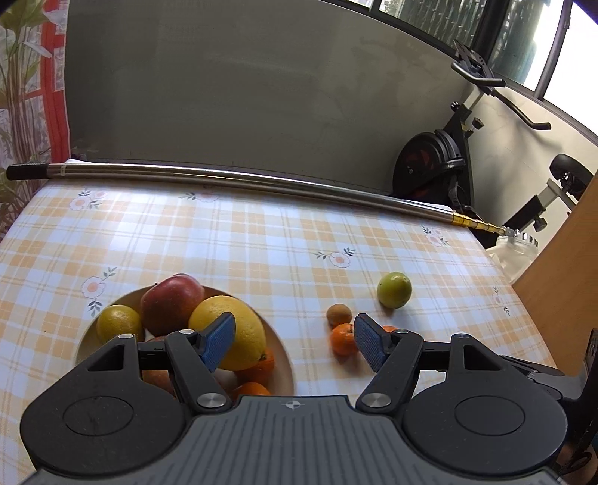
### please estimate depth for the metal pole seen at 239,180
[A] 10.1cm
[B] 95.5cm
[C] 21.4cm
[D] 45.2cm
[D] 45.2cm

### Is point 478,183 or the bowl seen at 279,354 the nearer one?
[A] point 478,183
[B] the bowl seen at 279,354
[B] the bowl seen at 279,354

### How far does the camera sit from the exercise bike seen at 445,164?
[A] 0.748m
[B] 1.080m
[B] 1.080m

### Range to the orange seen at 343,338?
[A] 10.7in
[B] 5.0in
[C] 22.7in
[A] 10.7in

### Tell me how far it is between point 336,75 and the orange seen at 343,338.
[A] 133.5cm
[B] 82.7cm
[A] 133.5cm

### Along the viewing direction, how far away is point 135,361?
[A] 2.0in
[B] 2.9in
[B] 2.9in

